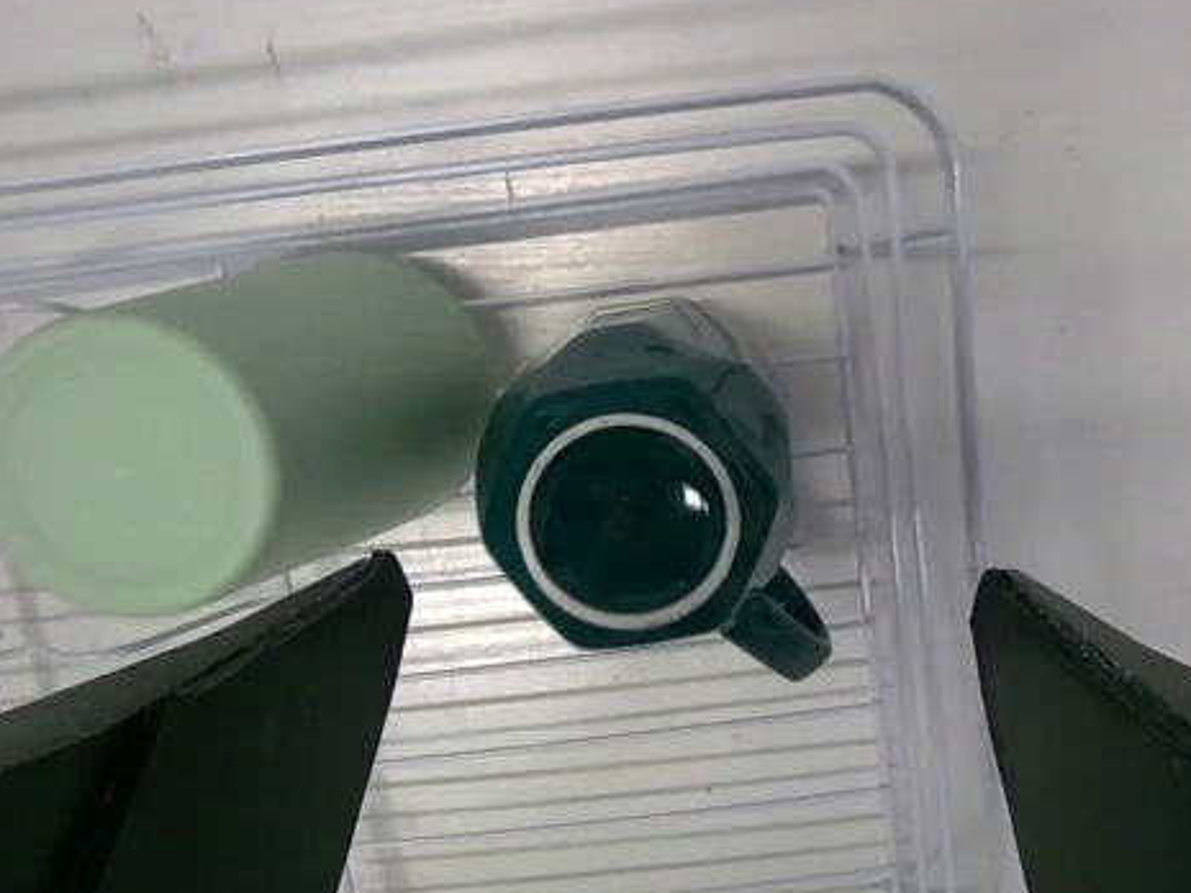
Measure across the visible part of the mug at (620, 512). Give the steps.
Physical size ≈ 6.7 cm
Endpoints: (483, 538), (791, 480)
Apparent size = √((791 − 483)² + (538 − 480)²) = 313 px
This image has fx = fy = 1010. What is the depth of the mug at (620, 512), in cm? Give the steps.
Distance from the camera = focal length × physical size / apparent size = 1010 × 6.7 / 313 = 21.6 cm
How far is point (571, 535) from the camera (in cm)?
20.9
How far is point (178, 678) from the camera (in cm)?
9.6
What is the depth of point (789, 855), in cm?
37.2
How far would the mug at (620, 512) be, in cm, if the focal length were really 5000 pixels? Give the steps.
Distance from the camera = focal length × physical size / apparent size = 5000 × 6.7 / 313 = 107.0 cm
